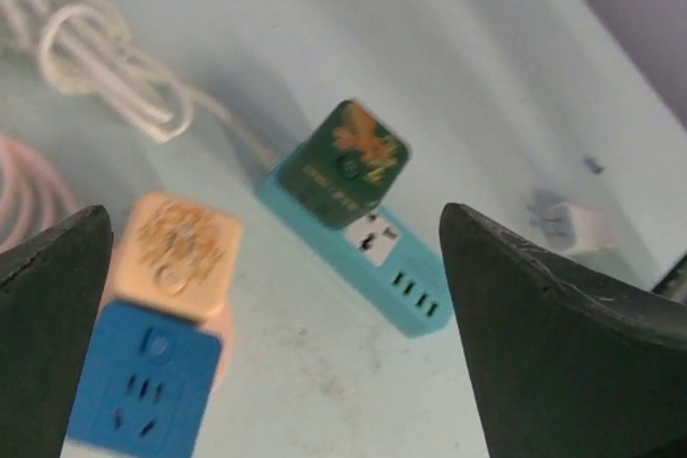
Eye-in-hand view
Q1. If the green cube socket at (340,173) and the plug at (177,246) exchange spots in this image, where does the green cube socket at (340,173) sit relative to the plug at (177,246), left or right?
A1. Left

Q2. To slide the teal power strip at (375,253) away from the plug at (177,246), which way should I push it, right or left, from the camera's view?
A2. Right

